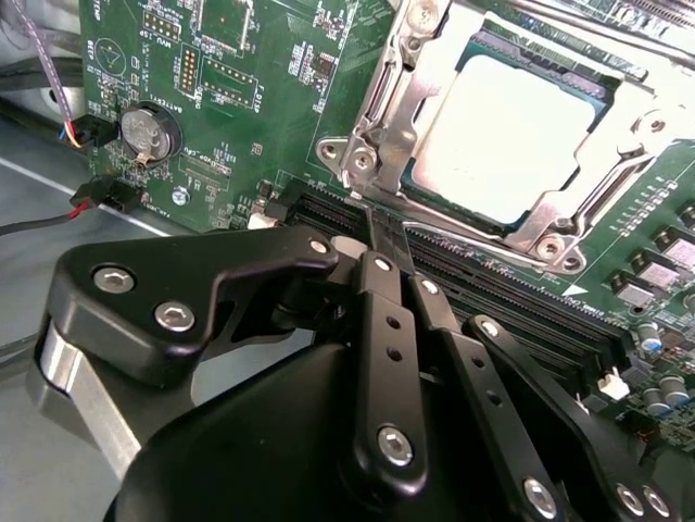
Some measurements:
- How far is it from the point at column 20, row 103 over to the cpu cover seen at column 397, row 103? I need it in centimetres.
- Approximately 17.8 cm.
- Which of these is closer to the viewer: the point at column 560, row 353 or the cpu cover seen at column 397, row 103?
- The cpu cover seen at column 397, row 103 sits closer.
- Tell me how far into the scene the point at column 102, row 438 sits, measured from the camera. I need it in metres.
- Approximately 0.066 m.
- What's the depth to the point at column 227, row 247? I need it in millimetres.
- That's 95 mm.
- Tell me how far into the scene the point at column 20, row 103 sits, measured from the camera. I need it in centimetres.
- Depth: 19.4 cm.
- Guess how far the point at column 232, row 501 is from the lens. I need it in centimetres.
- Estimated at 5.4 cm.
